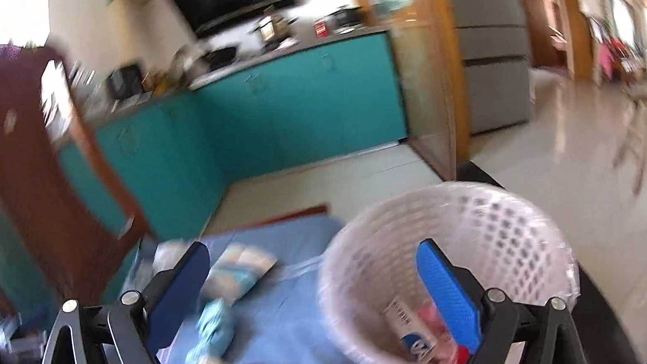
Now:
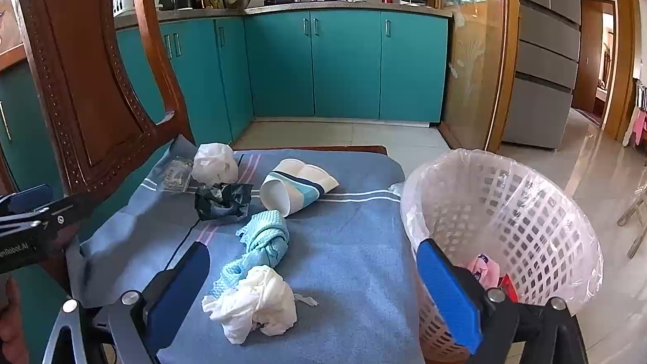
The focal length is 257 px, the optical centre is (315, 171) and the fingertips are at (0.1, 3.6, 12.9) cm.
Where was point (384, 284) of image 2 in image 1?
[316, 354]
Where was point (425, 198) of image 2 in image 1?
[363, 253]
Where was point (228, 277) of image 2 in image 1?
[190, 363]
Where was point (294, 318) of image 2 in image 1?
out of view
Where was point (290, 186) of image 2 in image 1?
[228, 278]
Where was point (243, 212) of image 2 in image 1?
[195, 309]
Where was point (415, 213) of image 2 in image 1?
[328, 288]
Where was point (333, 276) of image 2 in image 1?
[271, 353]
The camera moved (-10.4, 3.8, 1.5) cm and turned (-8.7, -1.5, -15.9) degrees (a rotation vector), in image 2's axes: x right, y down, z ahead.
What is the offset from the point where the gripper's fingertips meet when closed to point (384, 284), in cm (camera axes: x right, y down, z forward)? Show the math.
In image 1: (316, 354)
Lens distortion: too large to triangulate
Depth by eye ≈ 22.1 cm
Right of the camera ≈ 6.6 cm
Down from the camera ≈ 10.8 cm
From the fingertips = (right, down, depth) − fingertips = (6.6, 10.8, 22.1) − (0.1, 3.6, 12.9) = (6.5, 7.2, 9.2) cm
Between the fingers? no
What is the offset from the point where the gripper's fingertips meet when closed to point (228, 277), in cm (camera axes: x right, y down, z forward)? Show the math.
In image 1: (190, 363)
Lens distortion: too large to triangulate
Depth by eye ≈ 22.3 cm
Right of the camera ≈ -8.4 cm
Down from the camera ≈ 10.3 cm
From the fingertips = (right, down, depth) − fingertips = (-8.4, 10.3, 22.3) − (0.1, 3.6, 12.9) = (-8.5, 6.7, 9.4) cm
Between the fingers? no
